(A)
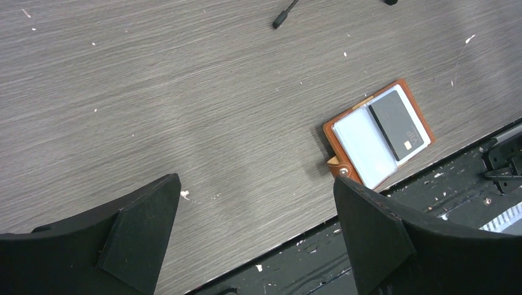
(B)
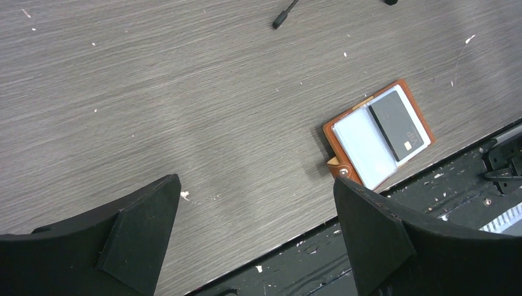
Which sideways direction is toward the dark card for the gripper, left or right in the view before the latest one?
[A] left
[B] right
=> [B]
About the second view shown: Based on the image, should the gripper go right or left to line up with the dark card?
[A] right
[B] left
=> [A]
